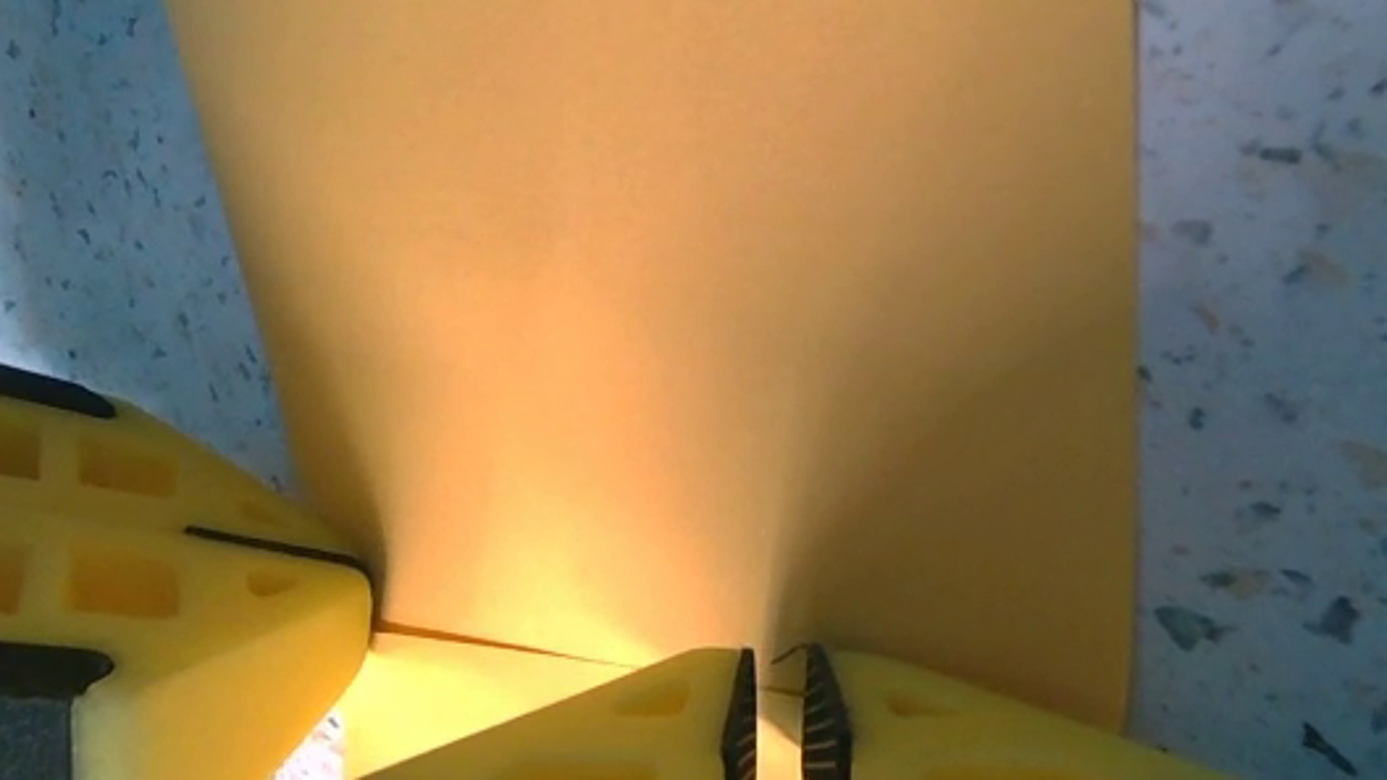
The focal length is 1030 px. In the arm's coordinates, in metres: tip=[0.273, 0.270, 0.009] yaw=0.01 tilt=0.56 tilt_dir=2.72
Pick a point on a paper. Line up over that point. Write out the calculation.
Paper: pixel (665, 151)
Spot straight below the gripper: (796, 689)
Error right in the image ≈ -0.012 m
Error up in the image ≈ 0.049 m
Image right, in the arm's axes = (cos(yaw), sin(yaw)) = (cos(0.01), sin(0.01)) = (1.000, 0.010)
Image up, in the arm's axes = (-sin(yaw), cos(yaw)) = (-0.010, 1.000)
Move = error right × image right + error up × image up = -0.012 × (1.000, 0.010) + 0.049 × (-0.010, 1.000) = (-0.012, 0.049) m
Target = tip + move = (0.273, 0.270) + (-0.012, 0.049) = (0.261, 0.319) m
Length of the move = √((-0.012)² + 0.049²) = 0.050 m
Already lined up (within 0.02 m)? 0.050 ≥ 0.02, so no
